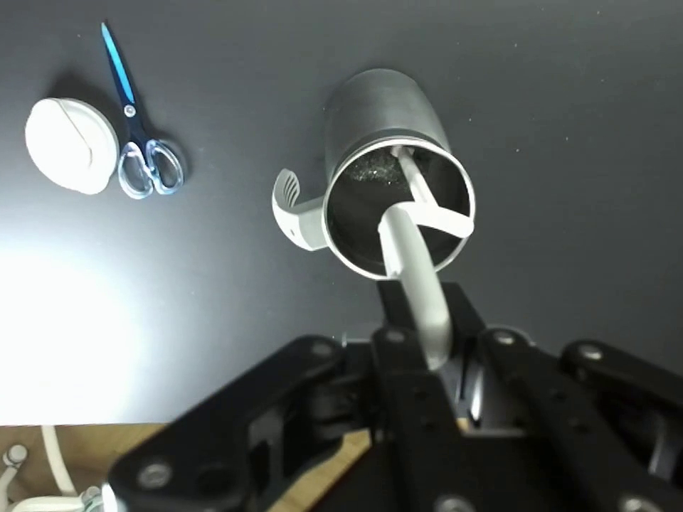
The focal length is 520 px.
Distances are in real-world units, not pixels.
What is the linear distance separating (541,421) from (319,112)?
0.44m

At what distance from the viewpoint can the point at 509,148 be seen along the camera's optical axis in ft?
1.68

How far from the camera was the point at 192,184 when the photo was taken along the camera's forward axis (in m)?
0.53

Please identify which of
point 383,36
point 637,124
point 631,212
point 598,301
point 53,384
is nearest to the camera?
point 383,36

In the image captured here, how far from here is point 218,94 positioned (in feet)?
1.61

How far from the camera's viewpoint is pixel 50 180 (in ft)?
1.75

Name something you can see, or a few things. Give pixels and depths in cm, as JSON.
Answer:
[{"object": "white brush", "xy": [420, 267], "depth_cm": 16.4}]

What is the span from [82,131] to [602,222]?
0.53 m

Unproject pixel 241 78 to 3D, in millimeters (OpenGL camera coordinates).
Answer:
(-94, 166, -485)

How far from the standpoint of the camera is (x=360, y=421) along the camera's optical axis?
0.410 ft

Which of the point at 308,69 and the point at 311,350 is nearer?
the point at 311,350

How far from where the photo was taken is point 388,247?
0.18 meters

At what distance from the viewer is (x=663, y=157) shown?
0.51 meters

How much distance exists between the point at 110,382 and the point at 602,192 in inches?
23.97

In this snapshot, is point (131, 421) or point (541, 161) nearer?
point (541, 161)

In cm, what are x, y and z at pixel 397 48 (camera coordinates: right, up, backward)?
(5.0, 18.7, -47.2)

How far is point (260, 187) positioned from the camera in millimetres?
533

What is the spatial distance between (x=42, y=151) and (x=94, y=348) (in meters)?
0.25
